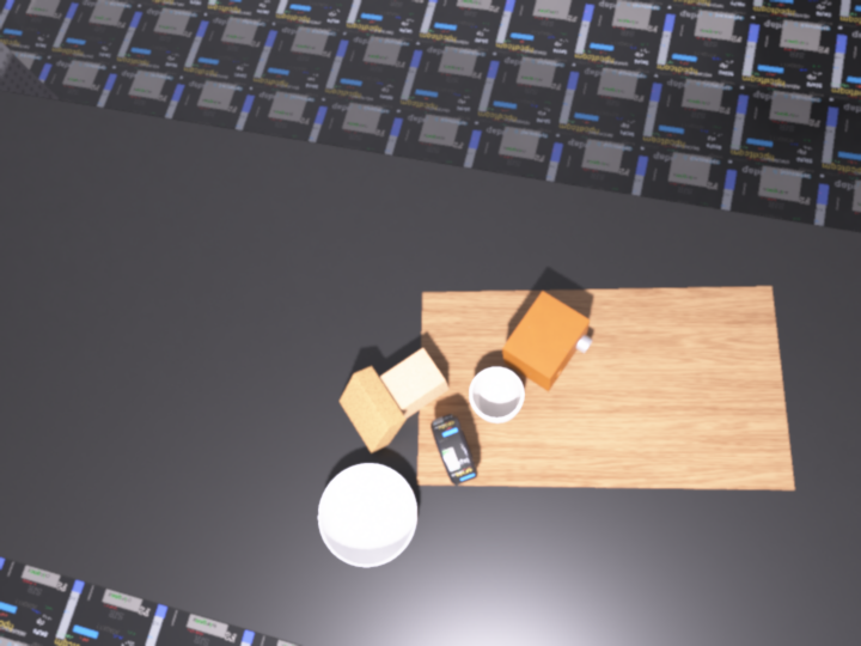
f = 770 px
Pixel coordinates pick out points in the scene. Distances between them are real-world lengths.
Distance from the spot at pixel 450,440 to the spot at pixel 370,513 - 16 cm
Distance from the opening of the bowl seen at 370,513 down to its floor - 5 cm
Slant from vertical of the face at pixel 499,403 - 90 degrees
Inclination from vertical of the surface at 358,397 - 32 degrees
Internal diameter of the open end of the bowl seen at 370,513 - 12 cm
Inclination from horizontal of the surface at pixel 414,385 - 0 degrees
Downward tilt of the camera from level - 71 degrees
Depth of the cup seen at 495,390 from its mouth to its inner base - 5 cm
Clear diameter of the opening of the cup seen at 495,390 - 6 cm
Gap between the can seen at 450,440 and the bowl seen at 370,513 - 5 cm
